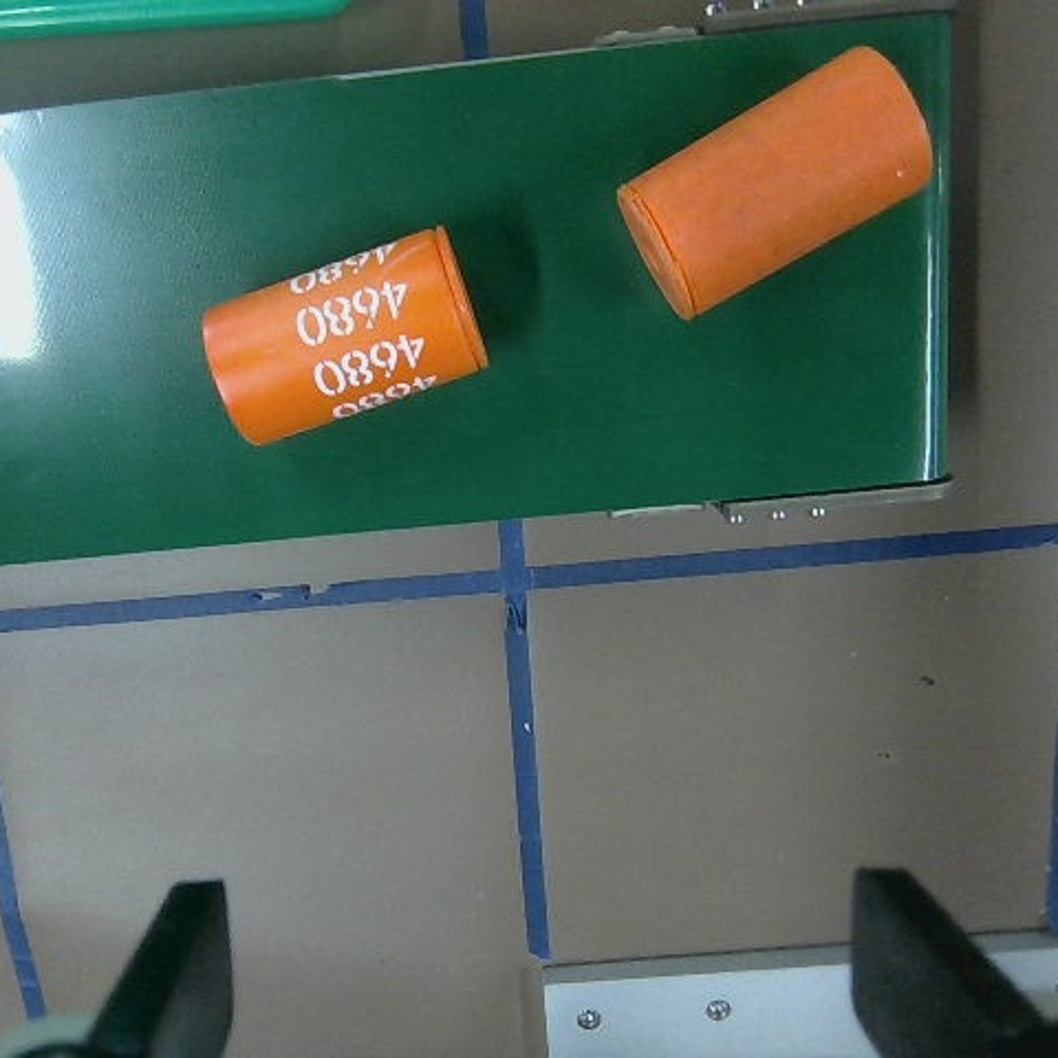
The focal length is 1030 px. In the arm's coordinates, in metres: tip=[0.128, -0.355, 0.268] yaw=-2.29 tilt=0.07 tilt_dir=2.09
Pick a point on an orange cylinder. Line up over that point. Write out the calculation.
Orange cylinder: at (834, 148)
Where the gripper would land: (503, 547)
Gap right in the image ~ 0.099 m
Gap up in the image ~ 0.140 m
Image right, in the arm's axes = (cos(yaw), sin(yaw)) = (cos(-2.29), sin(-2.29)) = (-0.659, -0.752)
Image up, in the arm's axes = (-sin(yaw), cos(yaw)) = (0.752, -0.659)
Move = gap right * image right + gap up * image up = 0.099 * (-0.659, -0.752) + 0.140 * (0.752, -0.659) = (0.040, -0.167) m
Target = tip + move = (0.128, -0.355) + (0.040, -0.167) = (0.168, -0.522) m
Distance to move = sqrt(0.040**2 + (-0.167)**2) = 0.172 m
Lined up already (within 0.02 m)? 0.172 >= 0.02, so no
